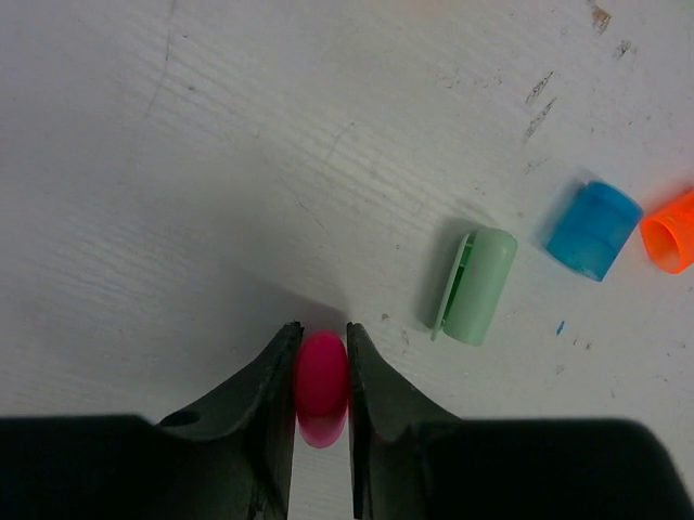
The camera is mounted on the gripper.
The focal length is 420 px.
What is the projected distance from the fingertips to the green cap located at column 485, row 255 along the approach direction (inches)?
approx. 0.6 inches
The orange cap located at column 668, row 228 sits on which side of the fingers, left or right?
right
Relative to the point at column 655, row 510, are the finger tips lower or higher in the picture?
higher
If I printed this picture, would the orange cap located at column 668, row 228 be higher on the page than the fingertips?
yes
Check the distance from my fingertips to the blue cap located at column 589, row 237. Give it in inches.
approx. 4.0 inches
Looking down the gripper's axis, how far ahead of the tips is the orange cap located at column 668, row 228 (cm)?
approx. 3.6 centimeters
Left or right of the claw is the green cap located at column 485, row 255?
right
